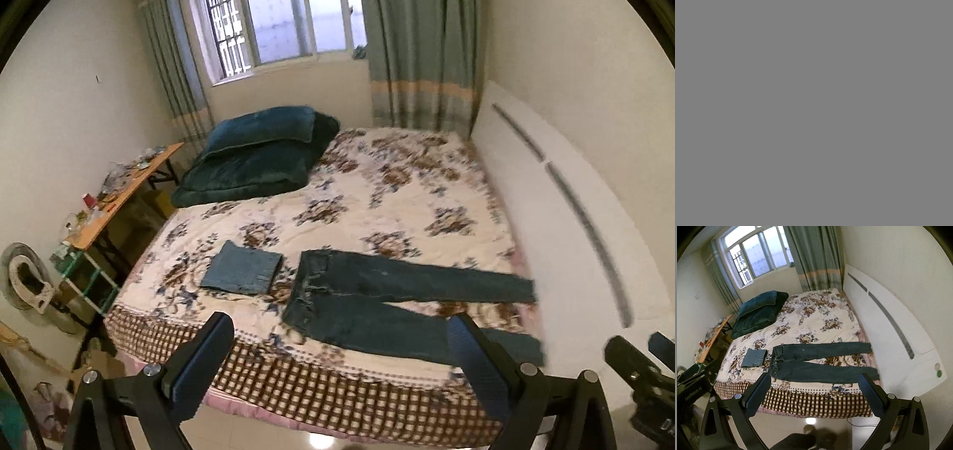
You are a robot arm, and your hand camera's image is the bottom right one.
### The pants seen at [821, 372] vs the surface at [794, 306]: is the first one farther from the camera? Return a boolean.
False

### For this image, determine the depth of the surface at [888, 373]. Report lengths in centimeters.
54 centimeters.

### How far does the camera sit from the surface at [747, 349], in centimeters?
107 centimeters.

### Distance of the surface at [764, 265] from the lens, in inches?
60 inches.

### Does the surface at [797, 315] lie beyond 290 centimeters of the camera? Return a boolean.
False

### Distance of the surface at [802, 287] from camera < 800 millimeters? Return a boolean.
False

